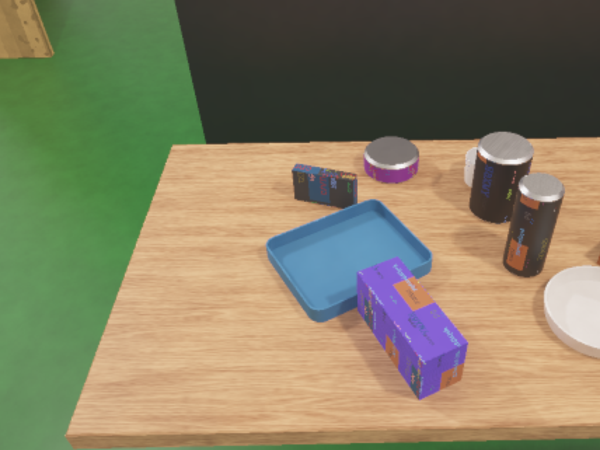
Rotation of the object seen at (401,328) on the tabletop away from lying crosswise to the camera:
67°
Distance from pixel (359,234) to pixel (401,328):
0.234 meters
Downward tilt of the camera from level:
41°
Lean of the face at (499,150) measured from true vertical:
89°
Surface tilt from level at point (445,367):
90°
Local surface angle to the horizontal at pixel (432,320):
0°
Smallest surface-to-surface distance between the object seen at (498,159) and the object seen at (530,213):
0.053 meters
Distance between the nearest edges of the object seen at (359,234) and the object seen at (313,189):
0.012 meters
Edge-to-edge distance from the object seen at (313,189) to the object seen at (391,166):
0.058 meters
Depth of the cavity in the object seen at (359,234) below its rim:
0.020 meters
